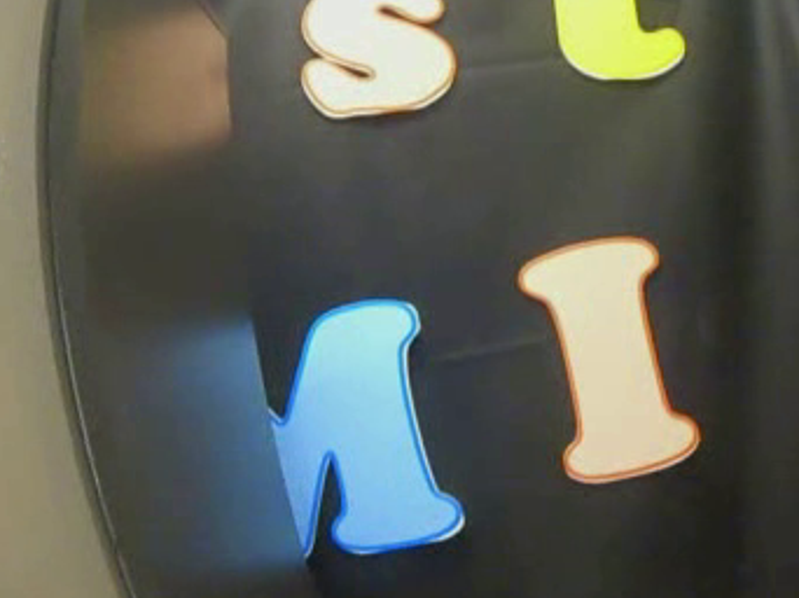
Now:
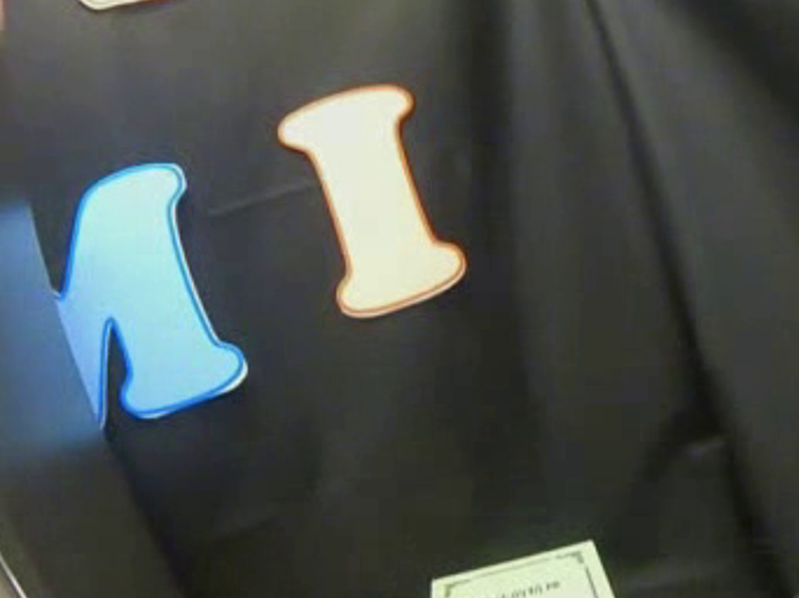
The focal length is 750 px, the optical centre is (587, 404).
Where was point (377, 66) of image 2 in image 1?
[623, 213]
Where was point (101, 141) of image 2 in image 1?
[332, 263]
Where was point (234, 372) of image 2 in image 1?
[451, 523]
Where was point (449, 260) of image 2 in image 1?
[683, 433]
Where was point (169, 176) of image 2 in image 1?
[402, 315]
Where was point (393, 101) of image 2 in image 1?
[640, 256]
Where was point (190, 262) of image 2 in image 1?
[417, 407]
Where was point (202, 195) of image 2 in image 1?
[435, 337]
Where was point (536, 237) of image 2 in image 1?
[773, 412]
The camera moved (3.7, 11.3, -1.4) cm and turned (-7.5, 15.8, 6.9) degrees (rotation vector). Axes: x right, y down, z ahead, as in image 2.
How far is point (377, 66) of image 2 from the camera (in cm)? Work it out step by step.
In image 1: (623, 213)
Lens distortion: too large to triangulate
Estimated depth ~ 81.9 cm
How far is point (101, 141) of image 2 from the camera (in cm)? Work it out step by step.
In image 1: (332, 263)
Lens distortion: too large to triangulate
Estimated depth ~ 67.2 cm
